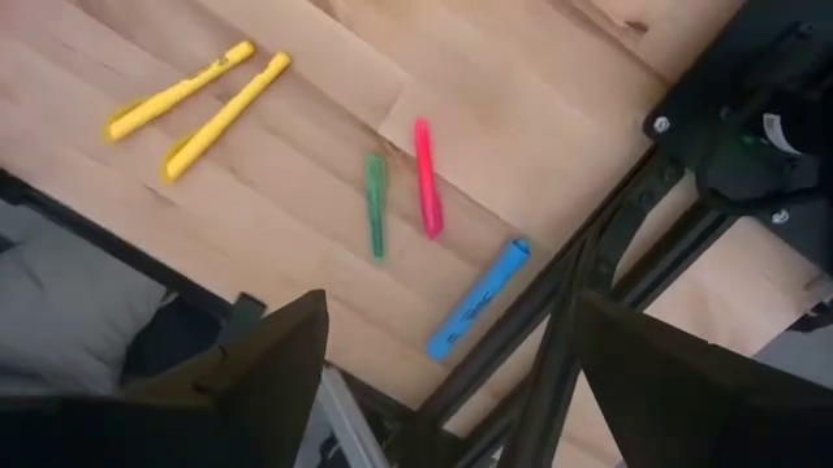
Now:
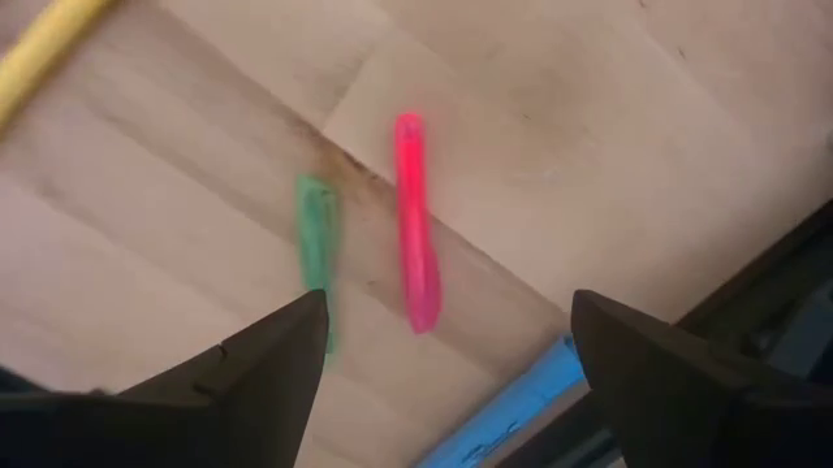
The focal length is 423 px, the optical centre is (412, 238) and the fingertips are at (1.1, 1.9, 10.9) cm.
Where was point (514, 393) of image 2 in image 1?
[487, 275]
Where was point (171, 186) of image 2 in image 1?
[299, 165]
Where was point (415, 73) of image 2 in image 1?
[423, 99]
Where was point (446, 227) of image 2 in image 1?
[444, 179]
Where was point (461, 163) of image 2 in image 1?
[449, 144]
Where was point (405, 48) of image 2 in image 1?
[418, 87]
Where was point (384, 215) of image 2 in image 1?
[410, 174]
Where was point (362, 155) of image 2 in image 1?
[398, 142]
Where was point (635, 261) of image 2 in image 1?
[547, 196]
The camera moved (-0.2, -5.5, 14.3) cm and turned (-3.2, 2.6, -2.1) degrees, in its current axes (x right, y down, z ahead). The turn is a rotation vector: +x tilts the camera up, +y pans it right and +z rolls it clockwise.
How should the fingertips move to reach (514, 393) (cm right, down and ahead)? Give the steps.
Same point in image 1: (487, 275)
Lens distortion: small
Corrected for the turn = (487, 275) rotated by (3.2, -2.6, 2.1) degrees = (466, 253)
Parallax in y = 253 - 393 = -140 px
Pixels from centre = 253 - 238 = 15 px
Depth = (focal length · move down - pixels from centre · move ahead) / parallax = (423 · (-5.5) - 15 · 14.3) / (-140) = (-2326.5 - 214.5) / (-140) = -2541 / (-140) = 18.1 cm
Right of the camera = (x - centre x) · depth / focal length = (514 - 412) · 18.1 / 423 = 4.4 cm
Down from the camera = (y - centre y) · depth / focal length = (393 - 238) · 18.1 / 423 = 6.6 cm
From the fingertips = (right, down, depth) - fingertips = (4.4, 6.6, 18.1) - (1.1, 1.9, 10.9) = (3.3, 4.7, 7.2) cm
Would closing now pinch that exact spot? no
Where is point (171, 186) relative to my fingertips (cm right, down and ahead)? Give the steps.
Same point in image 1: (299, 165)
Lens distortion: small
Corrected for the turn = (299, 165) rotated by (3.2, -2.6, 2.1) degrees = (280, 135)
Parallax in x = 280 - 171 = 109 px
Pixels from centre = 280 - 412 = -132 px
Depth = (focal length · move right - pixels from centre · move ahead) / parallax = (423 · (-0.2) - (-132) · 14.3) / 109 = (-84.6 - (-1887.6)) / 109 = 1803 / 109 = 16.5 cm
Right of the camera = (x - centre x) · depth / focal length = (171 - 412) · 16.5 / 423 = -9.4 cm
Down from the camera = (y - centre y) · depth / focal length = (186 - 238) · 16.5 / 423 = -2.0 cm
From the fingertips = (right, down, depth) - fingertips = (-9.4, -2.0, 16.5) - (1.1, 1.9, 10.9) = (-10.5, -3.9, 5.6) cm
Would closing now pinch that exact spot? no
